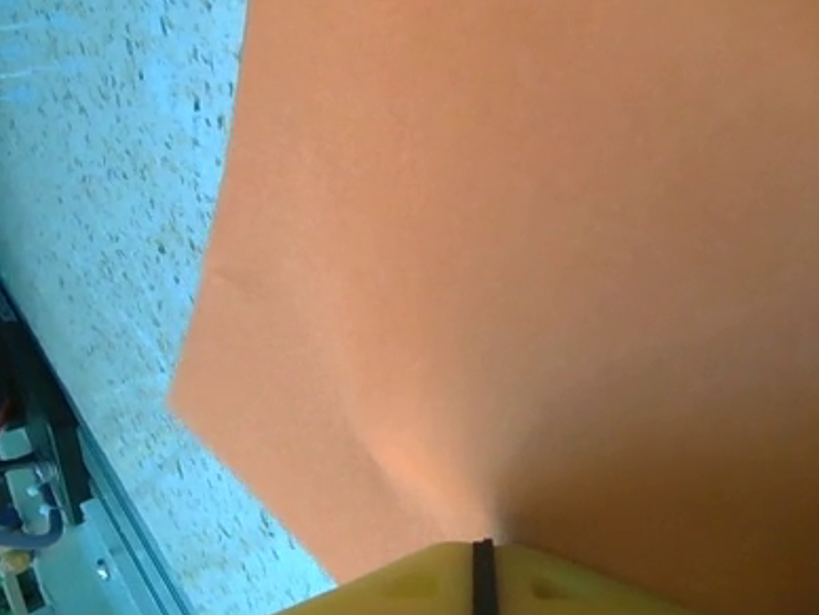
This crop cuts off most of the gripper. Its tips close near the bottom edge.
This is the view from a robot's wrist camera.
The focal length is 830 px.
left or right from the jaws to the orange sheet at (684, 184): right
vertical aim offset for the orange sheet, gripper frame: up 5 cm
